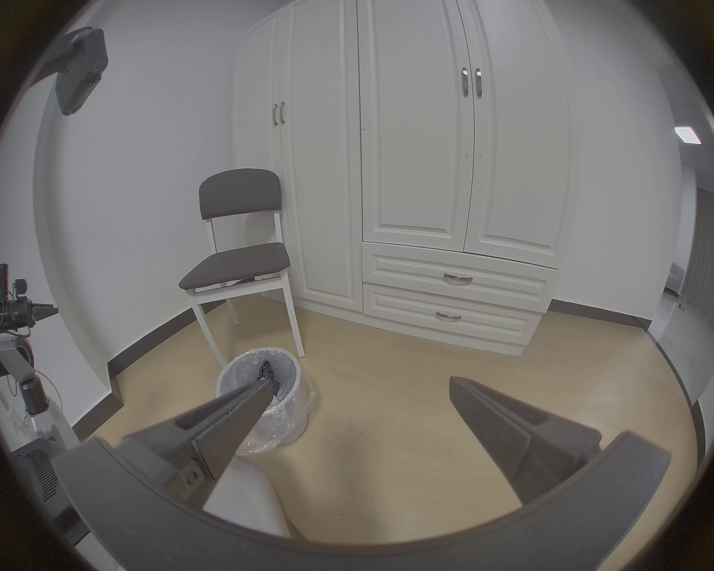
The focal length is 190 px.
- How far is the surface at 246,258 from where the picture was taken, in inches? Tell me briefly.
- In camera coordinates, the surface at 246,258 has a depth of 26.2 in.
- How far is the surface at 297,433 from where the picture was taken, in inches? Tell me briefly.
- In camera coordinates, the surface at 297,433 has a depth of 19.0 in.
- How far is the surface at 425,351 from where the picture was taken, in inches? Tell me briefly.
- In camera coordinates, the surface at 425,351 has a depth of 32.2 in.
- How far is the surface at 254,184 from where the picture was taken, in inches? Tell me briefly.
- In camera coordinates, the surface at 254,184 has a depth of 29.8 in.
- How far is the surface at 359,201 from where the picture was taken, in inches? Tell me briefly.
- In camera coordinates, the surface at 359,201 has a depth of 28.6 in.
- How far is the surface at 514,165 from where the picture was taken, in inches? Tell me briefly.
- In camera coordinates, the surface at 514,165 has a depth of 17.8 in.
